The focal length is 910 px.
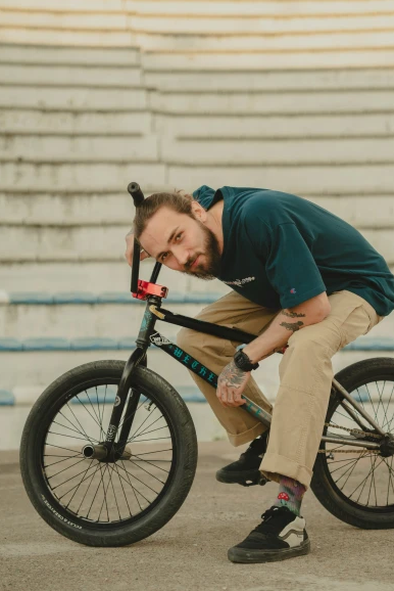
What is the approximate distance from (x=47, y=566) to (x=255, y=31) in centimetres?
631

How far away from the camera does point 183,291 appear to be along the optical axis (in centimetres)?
526

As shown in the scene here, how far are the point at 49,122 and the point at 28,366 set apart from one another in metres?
2.42

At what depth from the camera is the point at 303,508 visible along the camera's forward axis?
10.6ft

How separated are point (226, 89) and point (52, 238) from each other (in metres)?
2.29

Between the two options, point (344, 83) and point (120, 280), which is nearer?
point (120, 280)

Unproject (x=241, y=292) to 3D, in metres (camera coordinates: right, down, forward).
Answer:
(0.14, -0.01, 2.77)

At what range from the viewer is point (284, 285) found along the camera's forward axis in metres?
2.49

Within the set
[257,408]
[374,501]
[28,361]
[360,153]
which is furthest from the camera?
[360,153]

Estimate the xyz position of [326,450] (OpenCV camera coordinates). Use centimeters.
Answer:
(39, 47, 275)

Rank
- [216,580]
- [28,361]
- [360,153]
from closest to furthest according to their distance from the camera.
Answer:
[216,580] < [28,361] < [360,153]

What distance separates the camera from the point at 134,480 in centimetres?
367

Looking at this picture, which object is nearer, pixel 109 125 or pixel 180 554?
pixel 180 554

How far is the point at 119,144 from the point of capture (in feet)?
21.1

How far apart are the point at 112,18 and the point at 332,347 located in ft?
20.4

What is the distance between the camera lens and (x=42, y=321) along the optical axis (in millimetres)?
5083

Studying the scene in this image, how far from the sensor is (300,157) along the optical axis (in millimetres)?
6574

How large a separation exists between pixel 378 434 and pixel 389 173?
3.81 metres

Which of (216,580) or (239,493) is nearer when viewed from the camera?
(216,580)

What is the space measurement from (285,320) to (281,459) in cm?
39

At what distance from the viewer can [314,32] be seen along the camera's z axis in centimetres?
784

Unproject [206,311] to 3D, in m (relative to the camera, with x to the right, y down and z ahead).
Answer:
(0.03, 0.05, 2.93)

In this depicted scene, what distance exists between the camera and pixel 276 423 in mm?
2541
